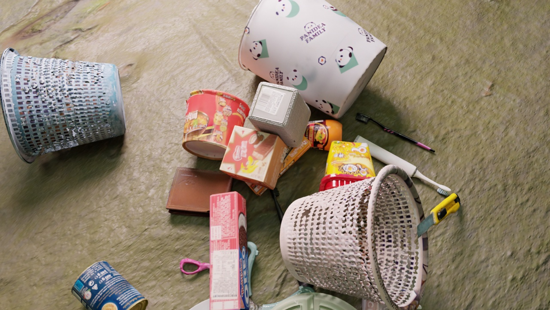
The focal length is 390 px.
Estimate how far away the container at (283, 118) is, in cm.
75.9
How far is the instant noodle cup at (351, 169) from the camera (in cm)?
78.3
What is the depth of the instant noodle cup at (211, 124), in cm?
82.1
